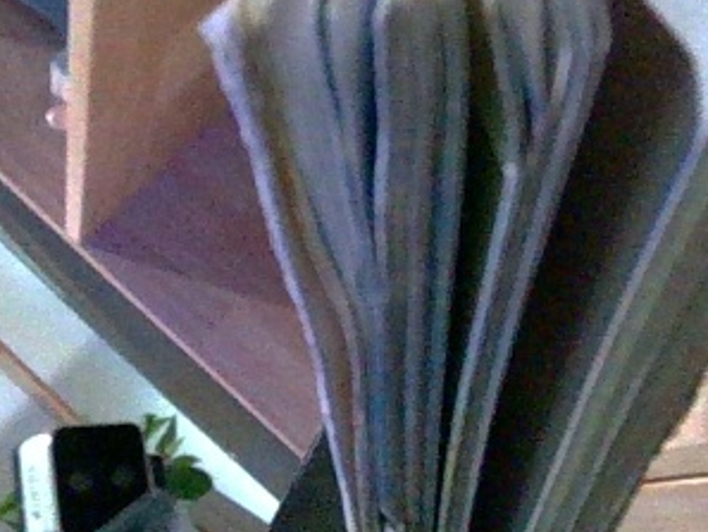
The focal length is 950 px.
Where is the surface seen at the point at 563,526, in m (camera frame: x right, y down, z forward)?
(0.015, 0.019, 0.070)

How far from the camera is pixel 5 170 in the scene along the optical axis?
83.1 cm

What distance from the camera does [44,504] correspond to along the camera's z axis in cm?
33.8

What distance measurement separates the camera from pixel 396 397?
0.07m

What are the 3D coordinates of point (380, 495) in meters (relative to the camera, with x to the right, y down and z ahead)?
(0.002, 0.017, 0.071)

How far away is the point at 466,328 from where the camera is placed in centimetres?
6.9

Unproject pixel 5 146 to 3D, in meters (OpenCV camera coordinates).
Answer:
(-0.312, -0.107, 0.836)

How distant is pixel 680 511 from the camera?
0.46m

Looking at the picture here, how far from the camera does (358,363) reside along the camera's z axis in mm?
68

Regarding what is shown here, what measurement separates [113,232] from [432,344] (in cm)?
78.1

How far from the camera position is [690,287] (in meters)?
0.06

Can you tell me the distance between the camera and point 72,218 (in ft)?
2.54

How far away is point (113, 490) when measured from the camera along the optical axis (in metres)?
0.35
